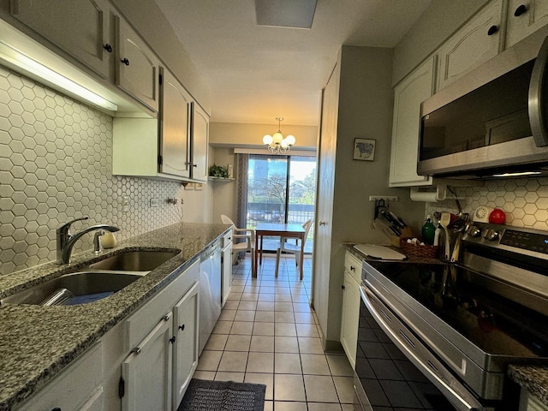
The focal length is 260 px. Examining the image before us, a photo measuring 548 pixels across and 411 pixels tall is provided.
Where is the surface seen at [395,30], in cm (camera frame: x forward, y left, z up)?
(182, -86, 125)

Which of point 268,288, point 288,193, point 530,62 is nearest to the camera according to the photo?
point 530,62

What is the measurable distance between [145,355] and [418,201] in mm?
2042

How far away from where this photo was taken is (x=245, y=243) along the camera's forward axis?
167 inches

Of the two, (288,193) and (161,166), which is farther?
(288,193)

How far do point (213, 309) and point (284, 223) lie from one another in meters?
2.85

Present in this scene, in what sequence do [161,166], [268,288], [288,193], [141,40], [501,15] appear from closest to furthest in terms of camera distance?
[501,15] < [141,40] < [161,166] < [268,288] < [288,193]

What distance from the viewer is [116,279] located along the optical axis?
1.30 m

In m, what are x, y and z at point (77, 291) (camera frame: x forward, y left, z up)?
(1.25, 0.96, -0.42)

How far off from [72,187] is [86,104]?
487 mm

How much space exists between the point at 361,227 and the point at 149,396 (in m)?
1.70

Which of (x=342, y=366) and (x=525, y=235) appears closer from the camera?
(x=525, y=235)

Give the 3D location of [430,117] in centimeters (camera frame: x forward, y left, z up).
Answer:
(143, -87, 49)

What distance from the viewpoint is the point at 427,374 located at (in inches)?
33.9

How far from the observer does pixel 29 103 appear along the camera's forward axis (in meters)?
1.12

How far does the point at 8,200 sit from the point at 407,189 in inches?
93.3

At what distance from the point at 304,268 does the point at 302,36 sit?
3.63 metres

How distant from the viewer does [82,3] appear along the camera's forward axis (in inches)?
38.8

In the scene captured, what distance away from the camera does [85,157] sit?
58.1 inches

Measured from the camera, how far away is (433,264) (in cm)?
153

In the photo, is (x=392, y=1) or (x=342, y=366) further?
(x=342, y=366)

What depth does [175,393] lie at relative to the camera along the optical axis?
4.32 feet

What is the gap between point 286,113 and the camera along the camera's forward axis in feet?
12.9
